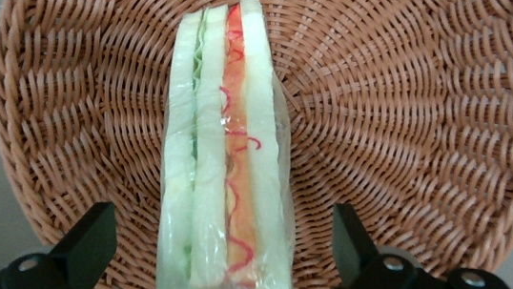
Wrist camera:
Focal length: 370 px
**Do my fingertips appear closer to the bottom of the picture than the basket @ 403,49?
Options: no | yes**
yes

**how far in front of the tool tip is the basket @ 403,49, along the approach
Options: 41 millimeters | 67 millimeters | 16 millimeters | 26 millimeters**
67 millimeters

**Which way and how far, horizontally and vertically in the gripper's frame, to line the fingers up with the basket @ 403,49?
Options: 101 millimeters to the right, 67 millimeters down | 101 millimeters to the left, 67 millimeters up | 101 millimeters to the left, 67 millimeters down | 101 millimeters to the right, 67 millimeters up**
101 millimeters to the right, 67 millimeters up

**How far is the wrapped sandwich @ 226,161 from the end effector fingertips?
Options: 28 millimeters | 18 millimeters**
28 millimeters

